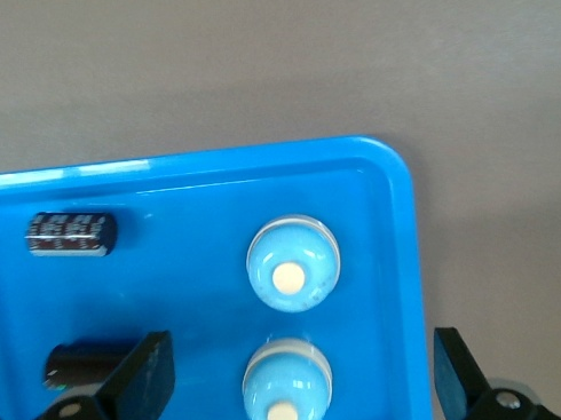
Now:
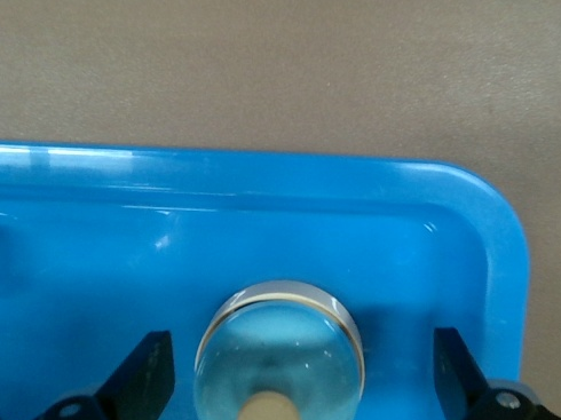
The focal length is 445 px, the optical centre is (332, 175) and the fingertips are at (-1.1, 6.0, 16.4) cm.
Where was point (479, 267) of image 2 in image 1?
[386, 190]
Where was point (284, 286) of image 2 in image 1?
[290, 216]
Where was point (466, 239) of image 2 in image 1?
[381, 176]
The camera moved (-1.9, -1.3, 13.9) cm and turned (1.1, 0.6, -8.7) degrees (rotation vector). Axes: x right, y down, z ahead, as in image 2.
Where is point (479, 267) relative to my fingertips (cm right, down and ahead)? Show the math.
In image 1: (386, 190)
Lens distortion: small
Corrected for the turn = (386, 190) rotated by (-1.1, -0.6, 8.7) degrees = (378, 206)
Parallax in x = 378 − 479 = -101 px
Pixels from centre = 378 − 332 = 46 px
Depth = (focal length × move right − pixels from centre × move ahead) ÷ parallax = (445 × (-1.9) − 46 × 13.9) ÷ (-101) = (-845.5 − 639.4) ÷ (-101) = -1484.9 ÷ (-101) = 14.7 cm
Right of the camera = (x − centre x) × depth ÷ focal length = (479 − 332) × 14.7 ÷ 445 = 4.9 cm
Down from the camera = (y − centre y) × depth ÷ focal length = (267 − 175) × 14.7 ÷ 445 = 3.0 cm
From the fingertips = (right, down, depth) − fingertips = (4.9, 3.0, 14.7) − (-1.1, 6.0, 16.4) = (6.0, -3.0, -1.7) cm
Between the fingers? no
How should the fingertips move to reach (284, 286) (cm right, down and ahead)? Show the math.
In image 1: (290, 216)
Lens distortion: small
Corrected for the turn = (290, 216) rotated by (-1.1, -0.6, 8.7) degrees = (279, 217)
Parallax in y = 217 − 286 = -69 px
Pixels from centre = 217 − 175 = 42 px
Depth = (focal length × move down − pixels from centre × move ahead) ÷ parallax = (445 × (-1.3) − 42 × 13.9) ÷ (-69) = (-578.5 − 583.8) ÷ (-69) = -1162.3 ÷ (-69) = 16.8 cm
Right of the camera = (x − centre x) × depth ÷ focal length = (284 − 332) × 16.8 ÷ 445 = -1.8 cm
Down from the camera = (y − centre y) × depth ÷ focal length = (286 − 175) × 16.8 ÷ 445 = 4.2 cm
From the fingertips = (right, down, depth) − fingertips = (-1.8, 4.2, 16.8) − (-1.1, 6.0, 16.4) = (-0.7, -1.8, 0.4) cm
Between the fingers? maybe
